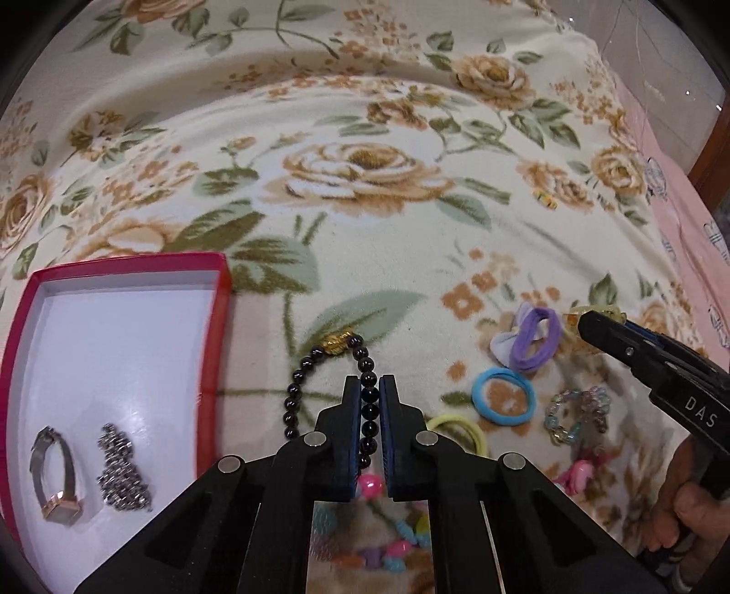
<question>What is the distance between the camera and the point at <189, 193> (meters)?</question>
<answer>Around 0.199 meters.</answer>
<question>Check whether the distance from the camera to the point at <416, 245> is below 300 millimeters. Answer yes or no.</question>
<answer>yes</answer>
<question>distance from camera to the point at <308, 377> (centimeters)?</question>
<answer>It's roughly 14.2 centimeters from the lens.</answer>
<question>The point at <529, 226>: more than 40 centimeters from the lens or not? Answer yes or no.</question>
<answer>no</answer>
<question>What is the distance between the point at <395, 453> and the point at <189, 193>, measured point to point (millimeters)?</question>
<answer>Approximately 257 millimeters.</answer>
